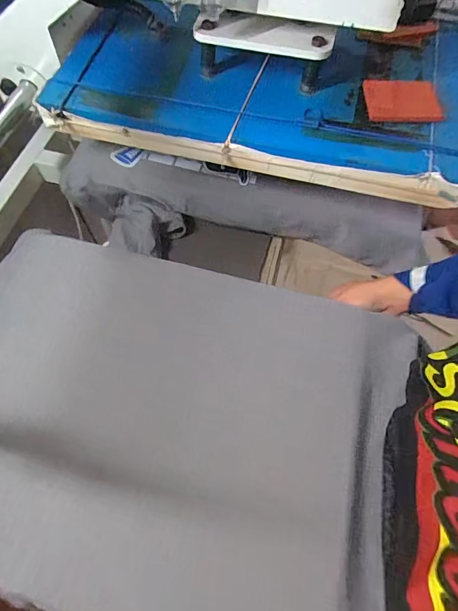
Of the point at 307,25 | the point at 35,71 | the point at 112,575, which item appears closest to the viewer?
the point at 112,575

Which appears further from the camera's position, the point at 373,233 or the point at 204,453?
the point at 373,233

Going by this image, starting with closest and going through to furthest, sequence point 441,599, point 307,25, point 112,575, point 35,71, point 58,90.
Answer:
point 441,599
point 112,575
point 307,25
point 58,90
point 35,71

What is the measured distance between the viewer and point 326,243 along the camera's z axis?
66.0cm

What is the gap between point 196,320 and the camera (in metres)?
0.503

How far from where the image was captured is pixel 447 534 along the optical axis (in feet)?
0.929

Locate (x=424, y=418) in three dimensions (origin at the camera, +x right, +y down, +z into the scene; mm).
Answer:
(165, 95, 348)

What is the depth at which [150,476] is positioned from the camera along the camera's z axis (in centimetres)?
43.7

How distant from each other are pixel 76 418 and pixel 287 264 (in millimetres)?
1226

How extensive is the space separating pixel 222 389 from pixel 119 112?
0.413 meters

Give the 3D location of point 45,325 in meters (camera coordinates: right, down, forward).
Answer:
(-0.252, 0.025, 0.499)

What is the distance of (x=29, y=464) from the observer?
0.425 meters

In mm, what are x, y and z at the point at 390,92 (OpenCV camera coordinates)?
(242, -327, 578)

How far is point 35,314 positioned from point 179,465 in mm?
277

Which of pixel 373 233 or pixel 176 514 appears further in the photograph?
pixel 373 233

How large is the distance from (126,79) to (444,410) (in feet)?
1.886

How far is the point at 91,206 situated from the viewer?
700 millimetres

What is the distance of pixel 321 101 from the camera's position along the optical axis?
528 mm

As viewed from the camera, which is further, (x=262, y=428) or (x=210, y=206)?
(x=210, y=206)

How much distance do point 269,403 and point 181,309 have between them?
0.535 feet

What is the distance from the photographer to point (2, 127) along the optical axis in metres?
0.597

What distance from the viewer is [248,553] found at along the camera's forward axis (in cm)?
41.5

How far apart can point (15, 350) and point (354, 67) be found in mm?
644
